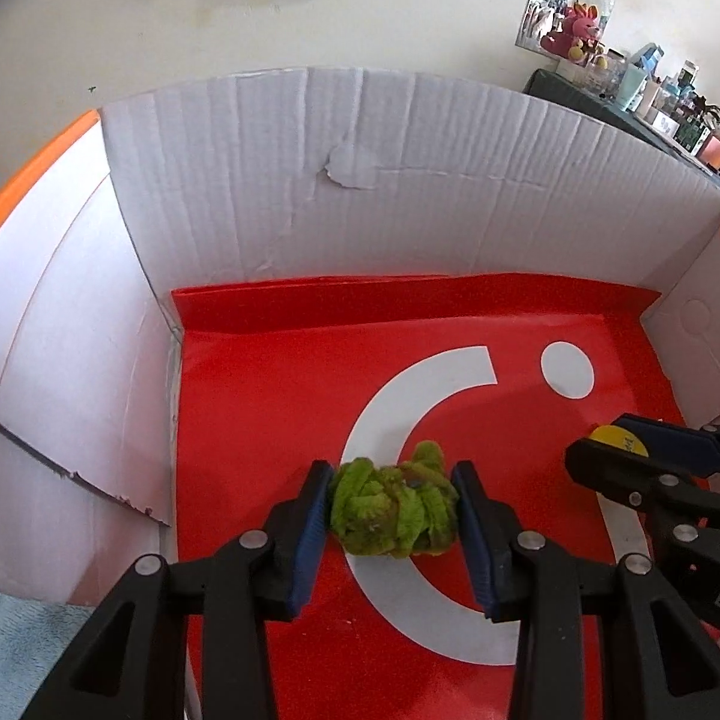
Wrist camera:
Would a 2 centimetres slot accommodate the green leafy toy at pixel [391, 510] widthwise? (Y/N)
N
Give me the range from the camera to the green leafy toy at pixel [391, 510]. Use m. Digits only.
0.094
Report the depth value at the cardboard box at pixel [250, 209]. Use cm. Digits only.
10.5
